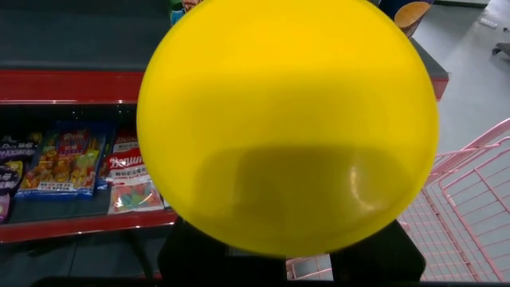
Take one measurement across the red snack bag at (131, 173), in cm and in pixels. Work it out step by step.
Actual span: about 16.6 cm
Endpoints: (130, 149), (135, 210)
Apparent span = sqrt((135 - 130)^2 + (210 - 149)^2) = 61 px
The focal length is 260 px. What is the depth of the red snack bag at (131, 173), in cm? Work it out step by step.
Depth = focal length * actual span / apparent span = 260 * 16.6 / 61 = 70.8 cm
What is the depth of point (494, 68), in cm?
216.3
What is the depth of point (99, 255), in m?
0.923
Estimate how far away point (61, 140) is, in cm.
69.7
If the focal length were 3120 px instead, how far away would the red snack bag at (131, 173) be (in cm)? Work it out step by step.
Depth = focal length * actual span / apparent span = 3120 * 16.6 / 61 = 849.0 cm
